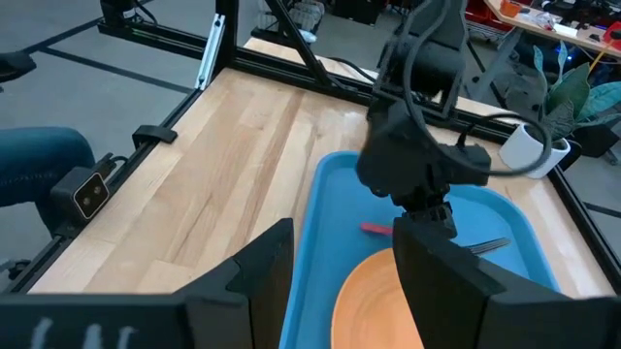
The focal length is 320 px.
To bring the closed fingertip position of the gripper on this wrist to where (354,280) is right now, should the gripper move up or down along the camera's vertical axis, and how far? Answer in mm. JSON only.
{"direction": "down", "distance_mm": 94}

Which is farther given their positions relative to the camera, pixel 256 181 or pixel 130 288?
pixel 256 181

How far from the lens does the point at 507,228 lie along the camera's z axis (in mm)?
489

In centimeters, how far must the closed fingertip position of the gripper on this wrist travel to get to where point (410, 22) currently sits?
25.6

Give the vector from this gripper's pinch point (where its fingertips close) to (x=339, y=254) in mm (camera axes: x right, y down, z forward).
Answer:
(23, 79, 283)

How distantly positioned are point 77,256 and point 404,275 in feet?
1.182

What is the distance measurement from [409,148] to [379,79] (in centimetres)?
8.2

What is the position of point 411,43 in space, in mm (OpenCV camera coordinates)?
(92, -124, 291)

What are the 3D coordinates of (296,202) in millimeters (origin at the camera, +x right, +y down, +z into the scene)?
(-22, 36, 439)

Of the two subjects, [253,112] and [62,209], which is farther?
[253,112]

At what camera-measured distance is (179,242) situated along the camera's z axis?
0.359 metres

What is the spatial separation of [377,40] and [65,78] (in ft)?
8.741

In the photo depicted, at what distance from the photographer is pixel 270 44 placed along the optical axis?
0.765 meters

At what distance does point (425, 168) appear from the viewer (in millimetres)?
278

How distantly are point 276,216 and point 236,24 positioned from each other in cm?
41.0

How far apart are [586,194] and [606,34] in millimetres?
1034

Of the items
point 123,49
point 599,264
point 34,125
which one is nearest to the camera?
point 599,264

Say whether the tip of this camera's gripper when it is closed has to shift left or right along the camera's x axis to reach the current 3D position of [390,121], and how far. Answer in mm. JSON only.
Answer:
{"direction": "right", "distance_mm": 55}

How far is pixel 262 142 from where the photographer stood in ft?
1.683

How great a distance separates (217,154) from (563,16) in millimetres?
2590

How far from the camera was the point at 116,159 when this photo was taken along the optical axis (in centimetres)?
40.0

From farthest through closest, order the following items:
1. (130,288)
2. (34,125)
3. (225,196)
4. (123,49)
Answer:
1. (123,49)
2. (34,125)
3. (225,196)
4. (130,288)

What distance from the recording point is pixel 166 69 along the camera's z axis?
81.87 inches

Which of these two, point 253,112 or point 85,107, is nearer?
point 253,112

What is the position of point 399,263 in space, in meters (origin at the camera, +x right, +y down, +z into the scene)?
(0.027, 0.027, 0.099)

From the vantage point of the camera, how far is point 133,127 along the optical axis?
1635 millimetres

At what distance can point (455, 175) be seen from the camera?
0.985ft
